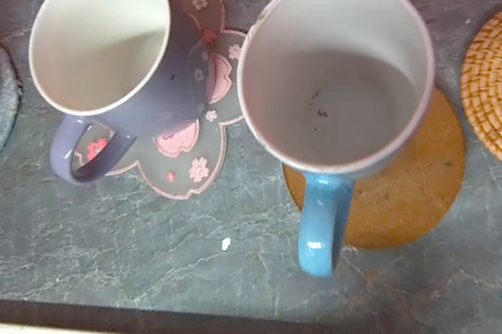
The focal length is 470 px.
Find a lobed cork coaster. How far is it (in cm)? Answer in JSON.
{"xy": [405, 197], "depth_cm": 27.4}
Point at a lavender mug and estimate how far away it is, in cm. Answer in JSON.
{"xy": [134, 99], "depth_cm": 24.4}
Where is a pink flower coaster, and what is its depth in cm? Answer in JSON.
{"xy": [180, 160], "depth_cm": 32.1}
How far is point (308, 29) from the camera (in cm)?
22.9
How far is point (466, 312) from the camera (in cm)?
26.4
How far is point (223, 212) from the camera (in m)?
0.309
